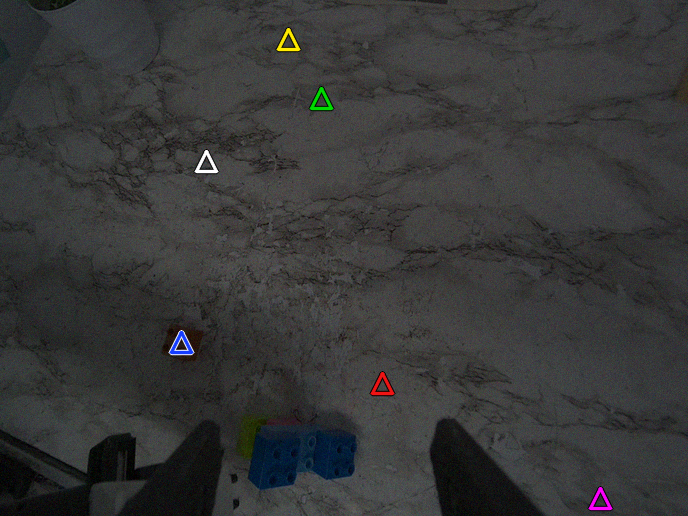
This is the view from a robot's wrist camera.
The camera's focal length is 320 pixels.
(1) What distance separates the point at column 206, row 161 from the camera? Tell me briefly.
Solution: Roughly 41.3 cm.
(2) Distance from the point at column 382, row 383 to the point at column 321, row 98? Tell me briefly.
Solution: I get 33.2 cm.
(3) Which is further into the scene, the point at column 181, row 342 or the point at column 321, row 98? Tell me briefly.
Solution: Looks like the point at column 321, row 98.
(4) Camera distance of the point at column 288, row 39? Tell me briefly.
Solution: It's roughly 45.1 cm from the lens.
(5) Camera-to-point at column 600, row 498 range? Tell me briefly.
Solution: Its depth is about 27.5 cm.
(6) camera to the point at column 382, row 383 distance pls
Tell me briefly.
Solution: Depth: 31.6 cm.
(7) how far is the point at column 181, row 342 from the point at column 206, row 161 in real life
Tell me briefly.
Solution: My estimate is 22.3 cm.
